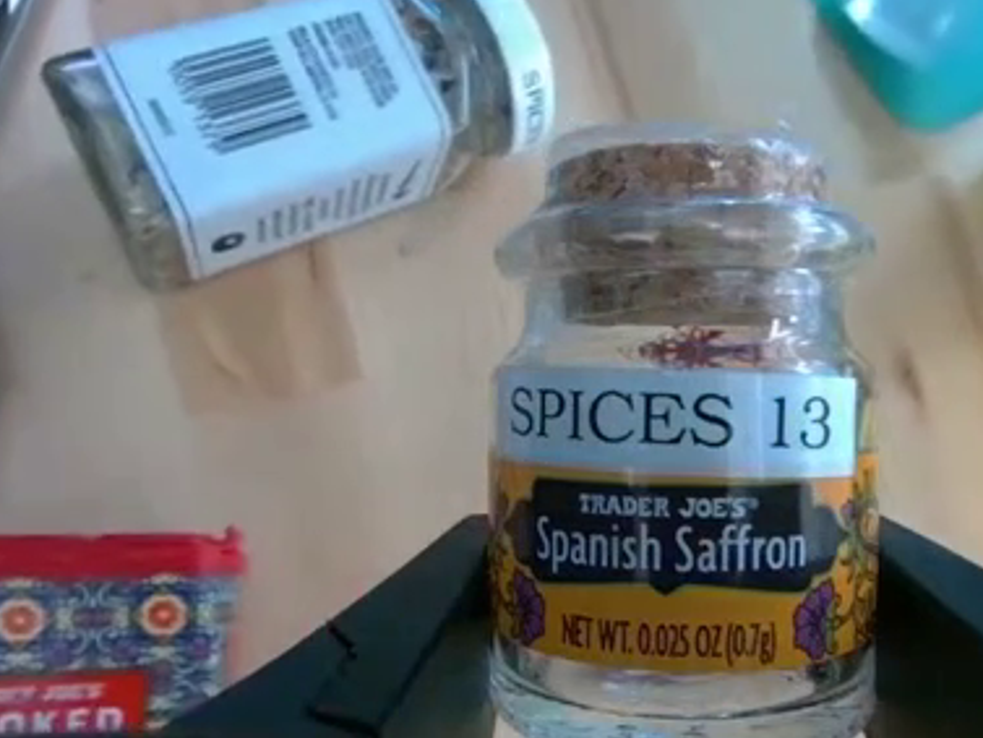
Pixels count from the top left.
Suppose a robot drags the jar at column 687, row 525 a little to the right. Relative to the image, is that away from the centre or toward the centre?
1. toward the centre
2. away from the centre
2. away from the centre

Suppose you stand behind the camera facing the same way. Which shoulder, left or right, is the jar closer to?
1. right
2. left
1. right

